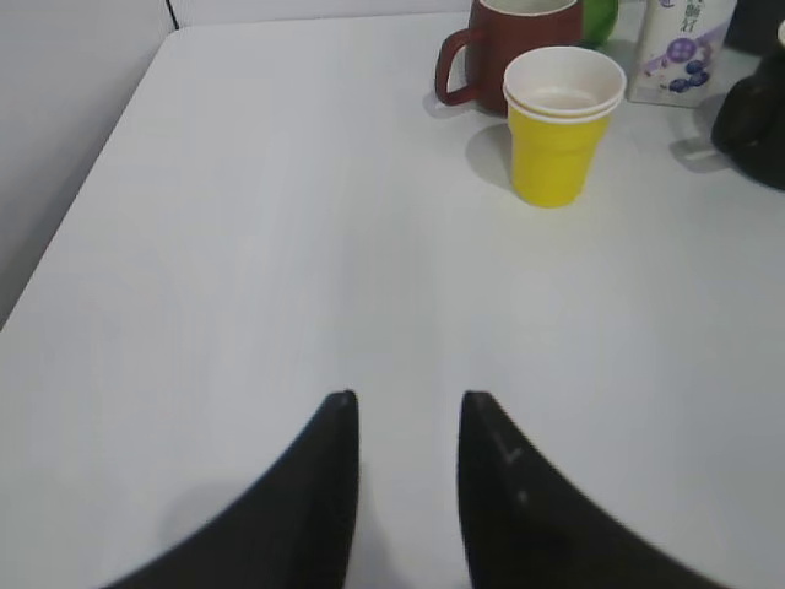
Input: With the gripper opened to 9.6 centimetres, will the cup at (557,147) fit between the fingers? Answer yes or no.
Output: yes
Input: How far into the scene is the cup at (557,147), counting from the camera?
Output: ~367 millimetres
